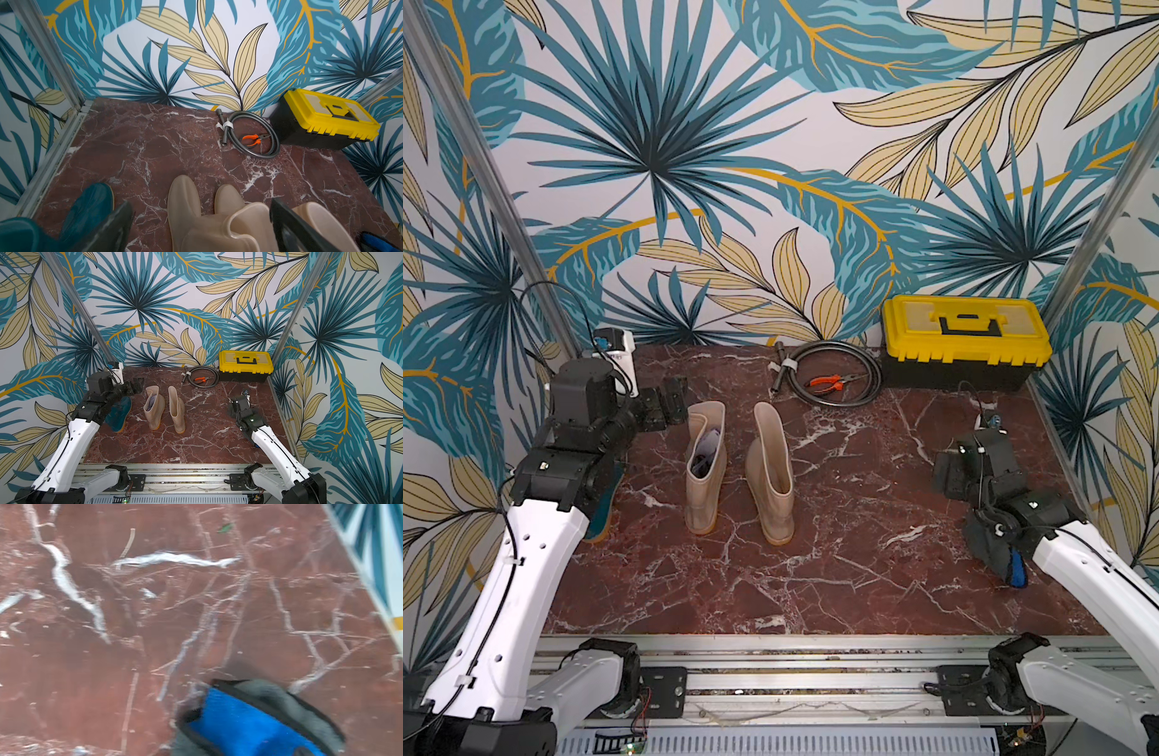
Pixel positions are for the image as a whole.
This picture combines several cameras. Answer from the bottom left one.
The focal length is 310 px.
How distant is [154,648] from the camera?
0.291 metres

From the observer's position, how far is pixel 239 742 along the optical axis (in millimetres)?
251

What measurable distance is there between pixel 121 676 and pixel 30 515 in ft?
0.591

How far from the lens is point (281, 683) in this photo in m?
0.319

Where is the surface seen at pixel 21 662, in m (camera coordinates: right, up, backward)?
(-0.156, -0.027, -0.252)

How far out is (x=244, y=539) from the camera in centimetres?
35.0

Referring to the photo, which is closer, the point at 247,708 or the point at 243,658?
the point at 247,708

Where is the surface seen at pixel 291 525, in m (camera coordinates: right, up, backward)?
(0.096, 0.110, -0.371)

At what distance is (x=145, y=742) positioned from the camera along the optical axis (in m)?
0.270

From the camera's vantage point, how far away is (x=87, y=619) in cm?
27.9

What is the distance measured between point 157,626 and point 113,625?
0.042 meters

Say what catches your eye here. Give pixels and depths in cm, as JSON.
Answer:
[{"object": "cloth", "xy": [247, 734], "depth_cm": 25.4}]

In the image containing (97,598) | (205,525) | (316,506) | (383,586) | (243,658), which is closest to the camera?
(97,598)

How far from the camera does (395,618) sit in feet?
1.406

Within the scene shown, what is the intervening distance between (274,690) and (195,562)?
13.2cm

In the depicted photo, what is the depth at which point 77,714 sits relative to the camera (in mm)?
257

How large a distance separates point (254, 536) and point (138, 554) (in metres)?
0.130

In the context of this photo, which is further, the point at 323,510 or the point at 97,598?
the point at 323,510
